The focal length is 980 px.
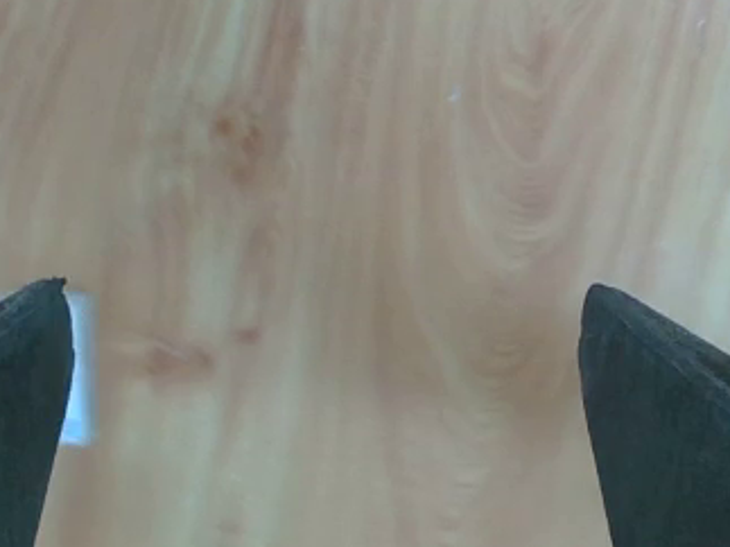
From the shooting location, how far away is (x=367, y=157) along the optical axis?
0.36 metres

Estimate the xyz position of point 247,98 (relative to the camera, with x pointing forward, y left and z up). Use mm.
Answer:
(355, 44, 65)

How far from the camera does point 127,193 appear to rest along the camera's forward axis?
0.36 metres

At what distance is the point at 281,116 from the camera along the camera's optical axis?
35.5 cm

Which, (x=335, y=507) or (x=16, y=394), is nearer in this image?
(x=16, y=394)

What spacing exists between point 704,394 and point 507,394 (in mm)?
267

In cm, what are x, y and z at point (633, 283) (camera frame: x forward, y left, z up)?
(36.0, -9.7, -0.3)

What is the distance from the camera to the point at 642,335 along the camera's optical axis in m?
0.12

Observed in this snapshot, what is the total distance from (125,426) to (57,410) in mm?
244

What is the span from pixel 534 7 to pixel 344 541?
0.21 metres

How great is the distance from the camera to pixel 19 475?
12.4 cm

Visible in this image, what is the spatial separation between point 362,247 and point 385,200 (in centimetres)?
1.9

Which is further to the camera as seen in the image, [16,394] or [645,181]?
[645,181]

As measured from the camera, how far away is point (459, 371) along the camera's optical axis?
368mm

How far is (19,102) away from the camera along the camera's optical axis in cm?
35.9

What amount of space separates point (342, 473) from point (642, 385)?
264mm

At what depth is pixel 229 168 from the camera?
1.179ft

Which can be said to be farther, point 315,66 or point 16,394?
point 315,66

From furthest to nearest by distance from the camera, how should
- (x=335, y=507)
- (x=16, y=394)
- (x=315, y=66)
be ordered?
(x=335, y=507)
(x=315, y=66)
(x=16, y=394)

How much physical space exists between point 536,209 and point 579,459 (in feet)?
0.31

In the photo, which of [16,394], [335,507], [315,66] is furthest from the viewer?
[335,507]

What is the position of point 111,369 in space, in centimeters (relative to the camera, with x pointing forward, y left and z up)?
(37.4, 9.7, -3.6)

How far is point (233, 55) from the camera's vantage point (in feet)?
1.16
